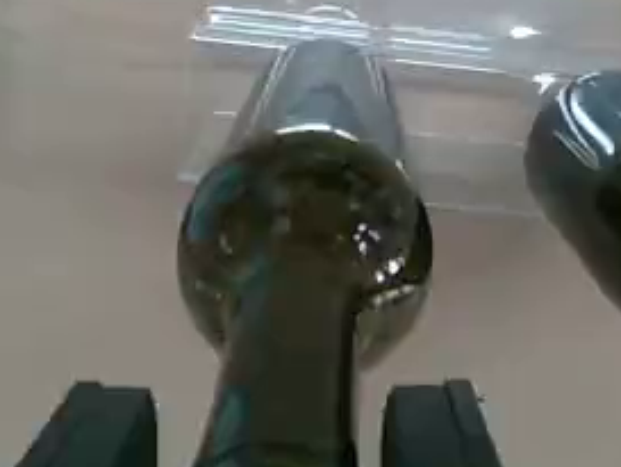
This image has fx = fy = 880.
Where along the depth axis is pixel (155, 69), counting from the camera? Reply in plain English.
Maybe 57.9 cm.
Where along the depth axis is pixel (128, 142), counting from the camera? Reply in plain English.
Maybe 59.6 cm.
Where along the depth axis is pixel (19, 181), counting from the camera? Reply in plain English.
Maybe 60.6 cm.
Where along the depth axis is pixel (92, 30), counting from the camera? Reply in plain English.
Maybe 57.2 cm.
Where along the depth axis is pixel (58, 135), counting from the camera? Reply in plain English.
Maybe 59.6 cm.
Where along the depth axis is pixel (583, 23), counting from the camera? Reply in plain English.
Maybe 56.4 cm.
